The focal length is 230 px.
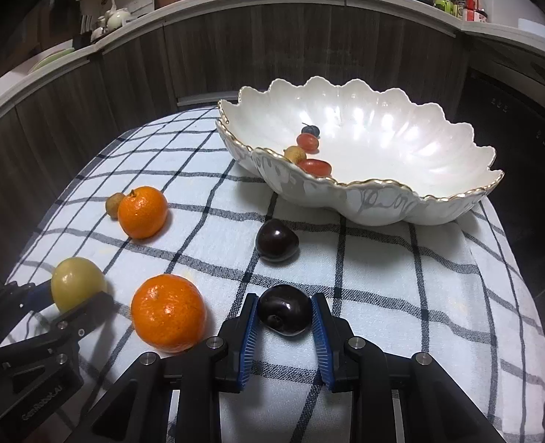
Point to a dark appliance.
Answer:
(521, 131)

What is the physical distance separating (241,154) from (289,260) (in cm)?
8.1

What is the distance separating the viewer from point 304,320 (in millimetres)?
105

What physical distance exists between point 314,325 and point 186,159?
241 millimetres

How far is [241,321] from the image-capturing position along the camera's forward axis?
9.2 centimetres

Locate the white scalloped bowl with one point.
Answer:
(374, 202)

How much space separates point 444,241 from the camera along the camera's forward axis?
0.15 meters

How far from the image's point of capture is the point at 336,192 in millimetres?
118

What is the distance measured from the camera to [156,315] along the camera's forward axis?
0.09 m

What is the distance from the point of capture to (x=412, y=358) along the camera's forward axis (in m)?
0.06

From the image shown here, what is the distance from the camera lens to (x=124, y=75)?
641 mm

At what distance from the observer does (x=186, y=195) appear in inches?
8.34

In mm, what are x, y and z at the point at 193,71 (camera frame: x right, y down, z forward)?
(-281, -529, 642)

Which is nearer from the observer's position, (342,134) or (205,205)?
(205,205)

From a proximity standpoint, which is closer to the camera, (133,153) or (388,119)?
(388,119)

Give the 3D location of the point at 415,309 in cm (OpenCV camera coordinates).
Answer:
(9.0, 5.4, 11.5)

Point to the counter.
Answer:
(464, 26)

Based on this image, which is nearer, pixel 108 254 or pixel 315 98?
pixel 108 254

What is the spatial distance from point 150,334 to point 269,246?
89mm

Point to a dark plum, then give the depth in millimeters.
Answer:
[285,309], 105 millimeters

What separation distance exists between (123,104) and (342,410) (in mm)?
1142
